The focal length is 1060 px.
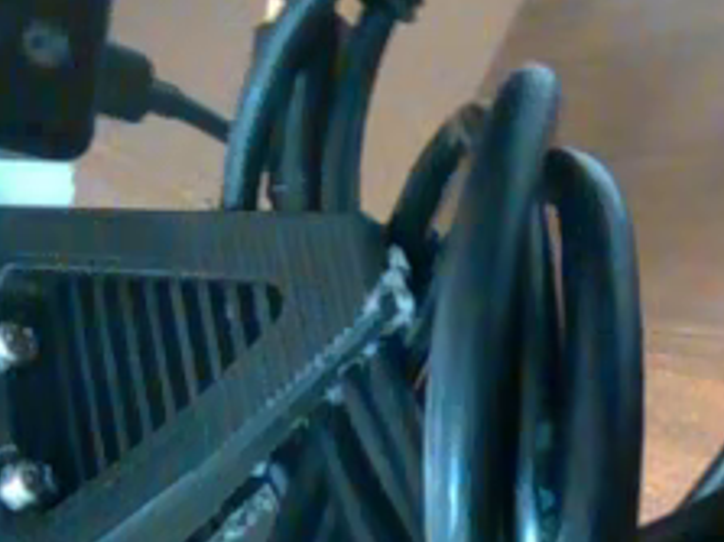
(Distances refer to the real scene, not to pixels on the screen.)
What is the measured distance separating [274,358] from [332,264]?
14 millimetres

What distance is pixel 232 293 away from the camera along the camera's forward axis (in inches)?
5.82

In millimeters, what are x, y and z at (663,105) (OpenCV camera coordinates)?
(231, -126, 787)

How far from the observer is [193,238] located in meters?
0.150

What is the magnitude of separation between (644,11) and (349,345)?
818 millimetres

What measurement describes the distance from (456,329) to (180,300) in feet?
0.247

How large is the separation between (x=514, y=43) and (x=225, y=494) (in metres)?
0.994

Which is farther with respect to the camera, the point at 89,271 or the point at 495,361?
the point at 89,271

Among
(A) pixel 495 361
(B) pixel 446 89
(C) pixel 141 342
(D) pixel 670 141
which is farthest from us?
(B) pixel 446 89

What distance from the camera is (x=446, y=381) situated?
0.273 feet

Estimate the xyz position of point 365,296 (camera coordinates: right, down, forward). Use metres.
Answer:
(0.001, 0.003, 0.137)

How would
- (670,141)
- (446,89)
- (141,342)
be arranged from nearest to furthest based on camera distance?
(141,342) < (670,141) < (446,89)

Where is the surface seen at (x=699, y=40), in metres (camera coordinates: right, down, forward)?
(0.260, -0.177, 0.792)

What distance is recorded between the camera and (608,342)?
0.279ft

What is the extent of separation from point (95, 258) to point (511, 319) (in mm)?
88

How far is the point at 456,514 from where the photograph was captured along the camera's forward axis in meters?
0.082

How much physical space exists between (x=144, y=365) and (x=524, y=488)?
0.082 metres

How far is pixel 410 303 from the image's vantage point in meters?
0.141

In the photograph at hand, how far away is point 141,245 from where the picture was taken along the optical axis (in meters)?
0.154

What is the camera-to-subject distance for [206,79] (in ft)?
3.261

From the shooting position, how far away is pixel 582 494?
8.0 cm

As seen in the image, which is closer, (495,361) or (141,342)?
(495,361)
